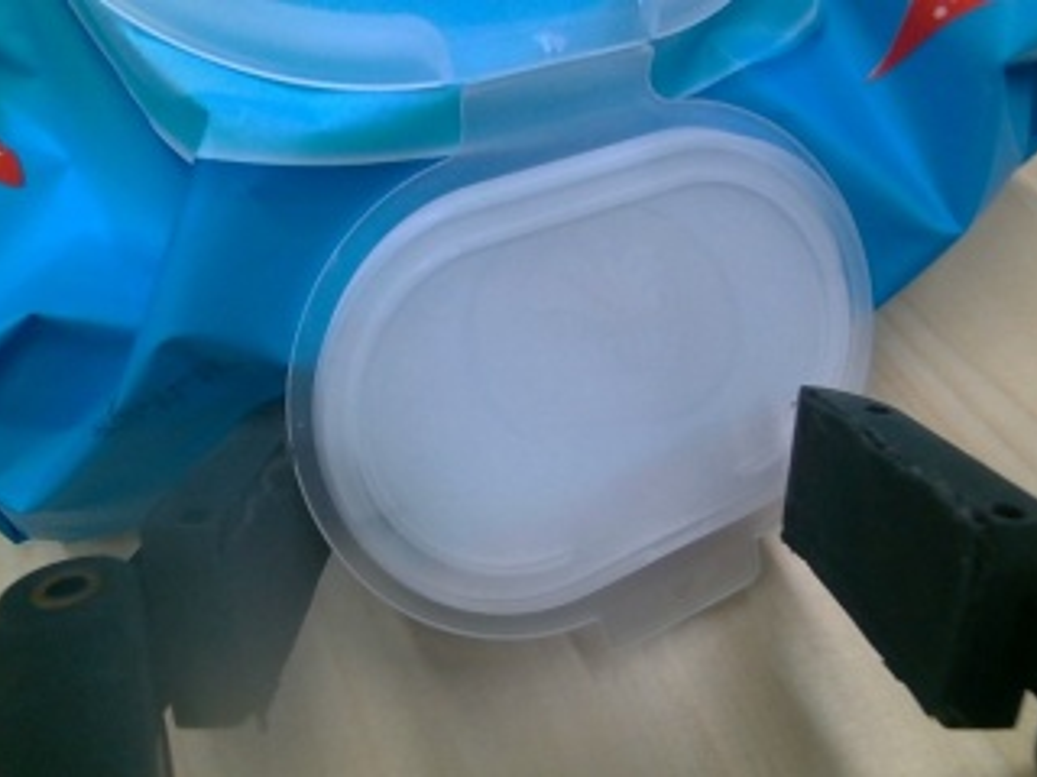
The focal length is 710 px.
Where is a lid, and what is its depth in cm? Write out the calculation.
Location: (568, 341)
Edges: (323, 523), (843, 212)
Apparent size = √((843 − 323)² + (523 − 212)²) = 606 px
Actual size ≈ 7.6 cm
Depth = focal length × actual size ÷ apparent size = 710 × 7.6 ÷ 606 = 8.9 cm
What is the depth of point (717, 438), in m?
0.097
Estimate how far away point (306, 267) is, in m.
0.079
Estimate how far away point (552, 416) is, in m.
0.085
